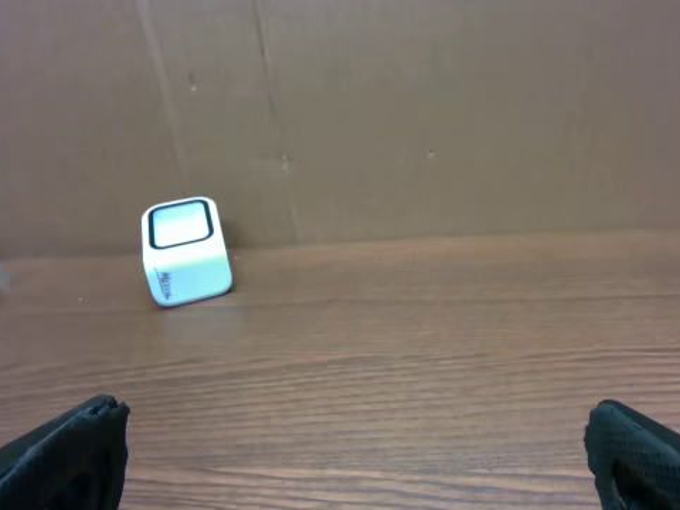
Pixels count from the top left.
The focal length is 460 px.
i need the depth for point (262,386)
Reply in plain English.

The depth of point (262,386) is 0.395 m.

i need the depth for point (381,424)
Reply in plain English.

The depth of point (381,424) is 0.337 m.

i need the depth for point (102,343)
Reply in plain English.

The depth of point (102,343) is 0.488 m.

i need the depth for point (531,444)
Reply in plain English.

The depth of point (531,444) is 0.302 m.

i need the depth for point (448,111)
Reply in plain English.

The depth of point (448,111) is 0.555 m.

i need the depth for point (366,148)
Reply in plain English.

The depth of point (366,148) is 0.592 m.

